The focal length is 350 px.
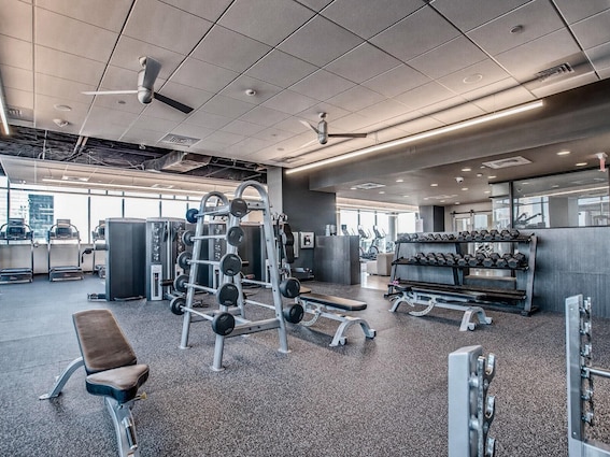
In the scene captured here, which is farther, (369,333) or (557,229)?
(557,229)

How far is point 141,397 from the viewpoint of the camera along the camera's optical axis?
1.73 m

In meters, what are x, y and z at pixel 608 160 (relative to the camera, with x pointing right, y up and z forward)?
(5.26, 1.18, 6.25)

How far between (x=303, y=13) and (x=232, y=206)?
1.78 metres

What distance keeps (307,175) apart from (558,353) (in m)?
6.92

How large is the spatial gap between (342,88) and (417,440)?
392 centimetres

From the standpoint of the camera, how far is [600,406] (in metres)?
2.26

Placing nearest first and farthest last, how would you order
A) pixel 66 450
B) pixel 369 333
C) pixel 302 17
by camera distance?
pixel 66 450 → pixel 302 17 → pixel 369 333

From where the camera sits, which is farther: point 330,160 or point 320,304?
point 330,160

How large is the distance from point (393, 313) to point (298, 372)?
2.66m

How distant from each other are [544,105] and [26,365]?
271 inches

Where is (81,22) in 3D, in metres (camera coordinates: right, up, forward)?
(-1.96, 1.81, 2.99)

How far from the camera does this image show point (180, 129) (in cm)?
591

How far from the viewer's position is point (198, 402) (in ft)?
7.55

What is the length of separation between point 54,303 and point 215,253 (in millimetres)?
2881

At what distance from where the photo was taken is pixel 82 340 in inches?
84.5

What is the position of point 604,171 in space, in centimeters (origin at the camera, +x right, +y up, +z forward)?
(554, 106, 667)

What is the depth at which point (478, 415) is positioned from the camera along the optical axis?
73 cm

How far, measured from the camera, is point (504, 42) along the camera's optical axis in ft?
11.5

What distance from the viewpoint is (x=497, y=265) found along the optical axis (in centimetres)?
519

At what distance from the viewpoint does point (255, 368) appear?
2928mm

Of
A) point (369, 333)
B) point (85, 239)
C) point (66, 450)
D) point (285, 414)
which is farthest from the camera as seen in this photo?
point (85, 239)

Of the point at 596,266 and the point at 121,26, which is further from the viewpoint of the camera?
the point at 596,266
